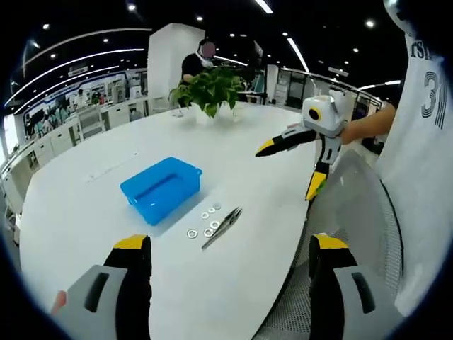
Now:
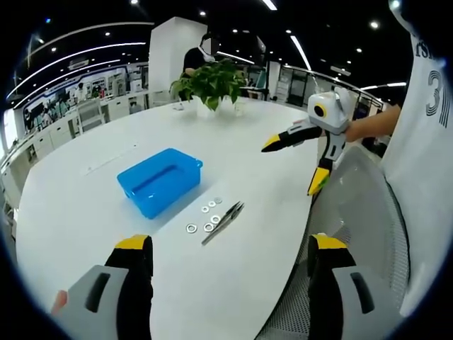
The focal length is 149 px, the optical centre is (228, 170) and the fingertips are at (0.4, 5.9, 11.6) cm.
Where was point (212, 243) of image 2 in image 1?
[212, 248]
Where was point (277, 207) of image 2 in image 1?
[274, 211]
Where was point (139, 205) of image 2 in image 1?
[142, 212]
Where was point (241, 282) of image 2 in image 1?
[239, 285]
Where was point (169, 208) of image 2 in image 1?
[171, 215]
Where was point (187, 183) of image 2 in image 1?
[187, 190]
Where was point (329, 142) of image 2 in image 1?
[324, 146]
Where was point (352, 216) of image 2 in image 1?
[348, 219]
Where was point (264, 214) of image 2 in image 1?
[261, 219]
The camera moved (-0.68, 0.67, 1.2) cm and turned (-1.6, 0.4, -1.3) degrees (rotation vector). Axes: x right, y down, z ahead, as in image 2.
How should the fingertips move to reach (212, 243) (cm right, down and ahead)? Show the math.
Same point in image 1: (212, 248)
Lens distortion: small
With the camera's turn undone = (212, 248) rotated by (1.6, -0.4, 1.3) degrees = (209, 242)
Disparity in x = 209 - 212 = -3 px, too small to triangulate
Depth ~ 22.5 cm
Right of the camera ~ -2.6 cm
Down from the camera ~ 12.0 cm
From the fingertips = (right, down, depth) - fingertips = (-2.6, 12.0, 22.5) - (0.4, 5.9, 11.6) = (-3.0, 6.1, 10.9) cm
Between the fingers? no
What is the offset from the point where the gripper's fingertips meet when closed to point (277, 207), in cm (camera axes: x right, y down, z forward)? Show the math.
Same point in image 1: (274, 211)
Lens distortion: small
With the camera's turn undone = (274, 211) rotated by (1.6, -0.4, 1.3) degrees = (272, 207)
Disparity in x = 272 - 277 = -5 px, too small to triangulate
Depth ~ 30.3 cm
Right of the camera ~ 10.5 cm
Down from the camera ~ 8.0 cm
From the fingertips = (right, down, depth) - fingertips = (10.5, 8.0, 30.3) - (0.4, 5.9, 11.6) = (10.1, 2.1, 18.7) cm
Between the fingers? no
